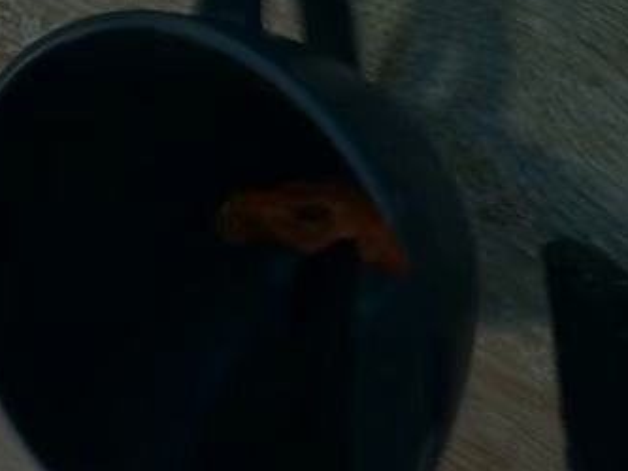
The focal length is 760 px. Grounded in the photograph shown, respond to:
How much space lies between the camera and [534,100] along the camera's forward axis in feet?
0.504

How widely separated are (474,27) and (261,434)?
11.1 centimetres

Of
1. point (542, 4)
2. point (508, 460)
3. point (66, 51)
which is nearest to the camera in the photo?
point (66, 51)

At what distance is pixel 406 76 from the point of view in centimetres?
16.7

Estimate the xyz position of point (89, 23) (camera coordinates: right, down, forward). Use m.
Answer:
(-0.032, -0.031, 0.111)

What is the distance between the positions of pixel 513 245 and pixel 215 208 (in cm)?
6.6

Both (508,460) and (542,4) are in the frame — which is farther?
(508,460)

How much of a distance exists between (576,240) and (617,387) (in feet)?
0.285

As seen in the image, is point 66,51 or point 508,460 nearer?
point 66,51

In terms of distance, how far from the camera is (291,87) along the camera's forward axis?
0.312ft

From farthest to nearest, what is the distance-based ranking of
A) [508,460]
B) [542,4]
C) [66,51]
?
1. [508,460]
2. [542,4]
3. [66,51]

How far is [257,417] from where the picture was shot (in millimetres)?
76

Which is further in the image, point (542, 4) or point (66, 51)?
point (542, 4)

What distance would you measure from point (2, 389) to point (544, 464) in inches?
4.66

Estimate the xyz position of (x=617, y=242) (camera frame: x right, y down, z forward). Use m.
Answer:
(0.064, 0.001, 0.153)

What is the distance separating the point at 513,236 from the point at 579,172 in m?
0.021

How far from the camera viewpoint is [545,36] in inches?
5.86

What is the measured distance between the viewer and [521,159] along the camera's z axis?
15.9cm

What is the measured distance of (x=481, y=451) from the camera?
0.607 feet

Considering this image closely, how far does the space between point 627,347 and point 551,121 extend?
0.084 m

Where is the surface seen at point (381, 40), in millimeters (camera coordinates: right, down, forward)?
(16, -45, 168)

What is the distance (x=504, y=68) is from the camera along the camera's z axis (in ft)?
0.508

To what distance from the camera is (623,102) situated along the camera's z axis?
144mm
